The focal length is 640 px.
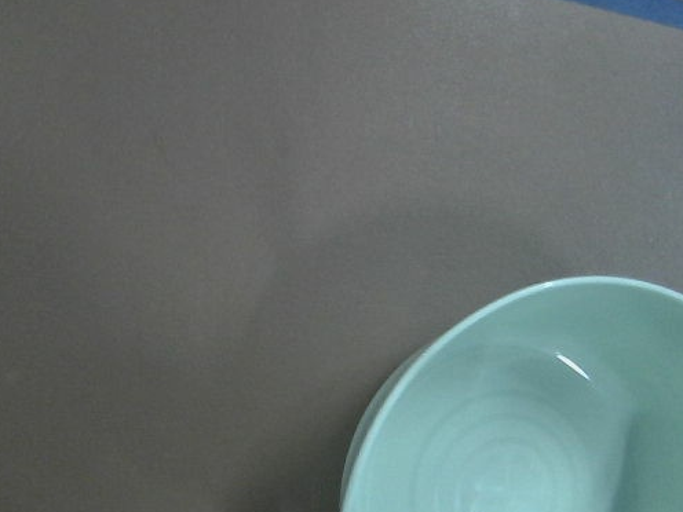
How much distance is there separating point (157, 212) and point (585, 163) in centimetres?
12.4

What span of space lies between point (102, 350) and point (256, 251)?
0.153 feet

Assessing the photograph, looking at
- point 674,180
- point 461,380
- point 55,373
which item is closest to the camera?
point 55,373

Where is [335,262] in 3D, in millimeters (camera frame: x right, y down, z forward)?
(-2, 2, 174)

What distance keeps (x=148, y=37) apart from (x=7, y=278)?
71 millimetres

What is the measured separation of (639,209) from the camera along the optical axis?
0.646 ft

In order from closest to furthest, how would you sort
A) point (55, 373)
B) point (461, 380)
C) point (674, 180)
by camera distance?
1. point (55, 373)
2. point (461, 380)
3. point (674, 180)

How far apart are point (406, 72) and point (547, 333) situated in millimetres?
83

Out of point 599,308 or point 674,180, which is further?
point 674,180

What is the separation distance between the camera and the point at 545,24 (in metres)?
0.194

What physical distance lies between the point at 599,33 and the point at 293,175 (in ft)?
0.341

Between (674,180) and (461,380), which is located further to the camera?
(674,180)

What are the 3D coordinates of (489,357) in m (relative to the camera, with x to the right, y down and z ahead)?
(0.042, 0.029, 0.181)

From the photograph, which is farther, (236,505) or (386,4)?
(386,4)

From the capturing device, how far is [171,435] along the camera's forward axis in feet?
0.527

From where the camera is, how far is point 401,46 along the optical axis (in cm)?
18.3

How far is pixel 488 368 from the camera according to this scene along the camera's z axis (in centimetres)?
18.2

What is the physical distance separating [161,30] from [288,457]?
117 millimetres

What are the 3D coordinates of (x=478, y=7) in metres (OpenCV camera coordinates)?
(0.040, -0.072, 0.190)

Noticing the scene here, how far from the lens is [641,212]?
0.646 ft

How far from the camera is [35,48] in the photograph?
6.34 inches

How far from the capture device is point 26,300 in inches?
6.14

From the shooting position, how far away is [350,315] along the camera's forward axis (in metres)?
0.174
